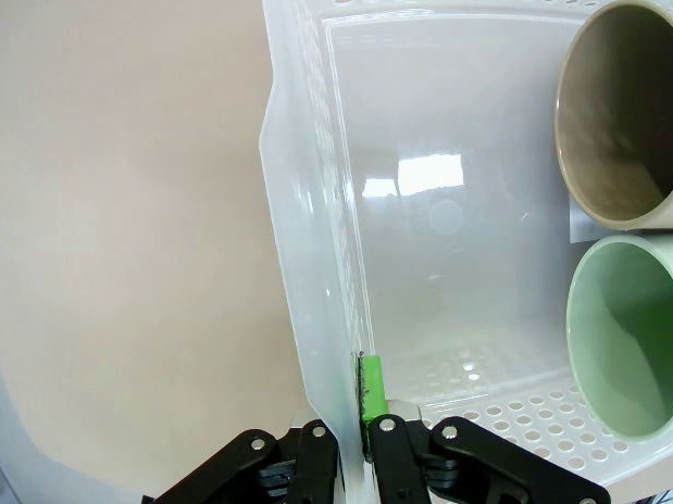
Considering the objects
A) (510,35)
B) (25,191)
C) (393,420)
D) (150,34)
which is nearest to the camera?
(393,420)

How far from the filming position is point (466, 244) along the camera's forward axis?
0.203 metres

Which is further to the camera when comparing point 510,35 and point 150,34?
point 150,34

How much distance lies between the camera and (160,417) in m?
0.271

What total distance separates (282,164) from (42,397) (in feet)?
1.312

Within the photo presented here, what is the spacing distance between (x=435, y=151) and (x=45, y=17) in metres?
0.326

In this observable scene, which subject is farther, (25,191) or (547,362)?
(25,191)

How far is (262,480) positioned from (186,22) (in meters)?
0.241

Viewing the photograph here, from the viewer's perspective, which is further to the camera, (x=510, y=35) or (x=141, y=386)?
(x=141, y=386)

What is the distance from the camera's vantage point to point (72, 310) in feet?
0.874

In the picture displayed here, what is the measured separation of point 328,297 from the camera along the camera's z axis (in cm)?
10.1

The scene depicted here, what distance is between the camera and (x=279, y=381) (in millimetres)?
241

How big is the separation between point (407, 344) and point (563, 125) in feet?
0.484

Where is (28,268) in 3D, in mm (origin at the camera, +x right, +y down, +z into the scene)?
(-269, 13, 269)

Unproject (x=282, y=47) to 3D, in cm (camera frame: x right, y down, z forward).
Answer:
(-1.4, -5.4, 9.3)

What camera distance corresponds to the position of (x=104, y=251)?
9.72 inches

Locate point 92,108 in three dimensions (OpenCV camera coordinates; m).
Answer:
(-0.170, -0.101, 0.225)

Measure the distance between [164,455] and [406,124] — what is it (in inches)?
12.27

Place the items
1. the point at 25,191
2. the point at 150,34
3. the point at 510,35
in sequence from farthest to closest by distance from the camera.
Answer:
the point at 25,191
the point at 150,34
the point at 510,35

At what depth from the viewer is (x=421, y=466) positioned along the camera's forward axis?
9.0cm

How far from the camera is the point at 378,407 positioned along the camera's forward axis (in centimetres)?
11.3

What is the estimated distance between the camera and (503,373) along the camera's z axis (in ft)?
0.732

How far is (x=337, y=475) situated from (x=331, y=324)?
38 millimetres
